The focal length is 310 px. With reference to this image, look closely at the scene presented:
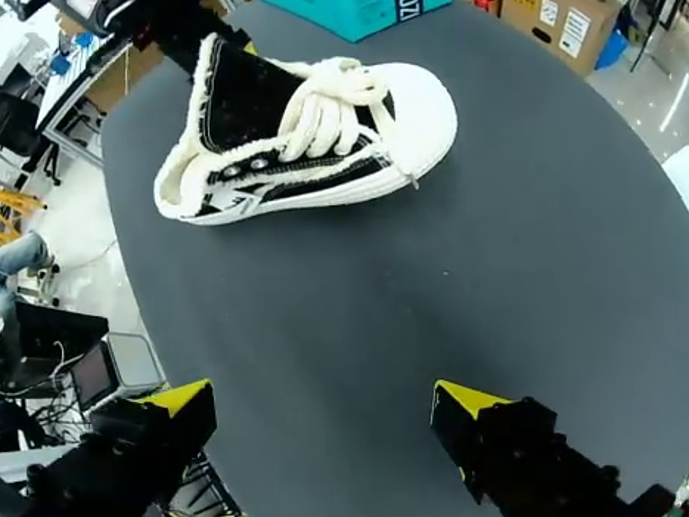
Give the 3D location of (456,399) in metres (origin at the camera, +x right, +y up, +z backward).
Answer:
(0.037, -0.044, -0.087)

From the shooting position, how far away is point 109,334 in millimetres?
859

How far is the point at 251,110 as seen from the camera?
151 mm

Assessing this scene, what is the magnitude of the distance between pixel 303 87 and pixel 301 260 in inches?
7.12

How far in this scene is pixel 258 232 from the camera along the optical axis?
0.323 metres

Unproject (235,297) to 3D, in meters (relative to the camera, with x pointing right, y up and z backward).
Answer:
(-0.113, -0.041, -0.307)

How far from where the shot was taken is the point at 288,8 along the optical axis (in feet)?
1.404

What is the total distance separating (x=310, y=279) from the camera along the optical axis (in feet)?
0.981

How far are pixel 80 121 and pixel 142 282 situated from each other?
3.030 meters

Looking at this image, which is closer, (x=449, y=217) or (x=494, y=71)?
(x=449, y=217)

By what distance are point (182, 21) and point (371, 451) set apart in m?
0.350

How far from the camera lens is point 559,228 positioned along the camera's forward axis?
26.9cm

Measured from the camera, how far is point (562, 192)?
277 millimetres

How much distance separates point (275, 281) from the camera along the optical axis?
0.999ft

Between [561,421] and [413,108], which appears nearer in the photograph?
[413,108]

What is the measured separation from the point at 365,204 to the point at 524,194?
17.3 cm

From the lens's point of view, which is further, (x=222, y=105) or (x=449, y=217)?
(x=449, y=217)
